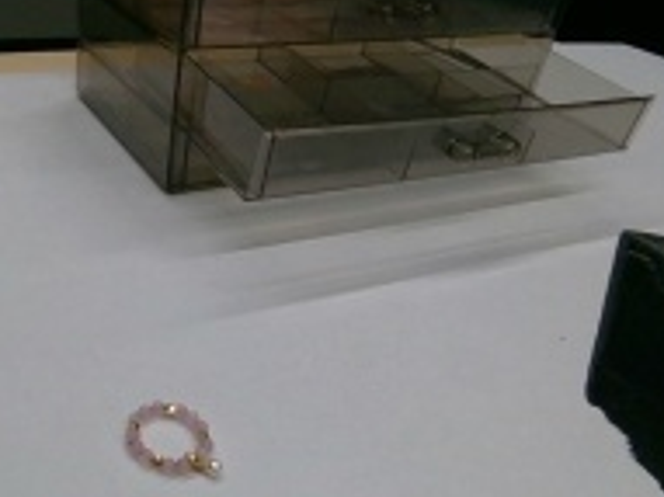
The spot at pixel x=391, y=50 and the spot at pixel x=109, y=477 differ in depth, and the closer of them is the spot at pixel x=109, y=477.
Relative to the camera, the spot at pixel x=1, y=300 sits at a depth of 26.6 cm.
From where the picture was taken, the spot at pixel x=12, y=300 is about 26.8 cm away.
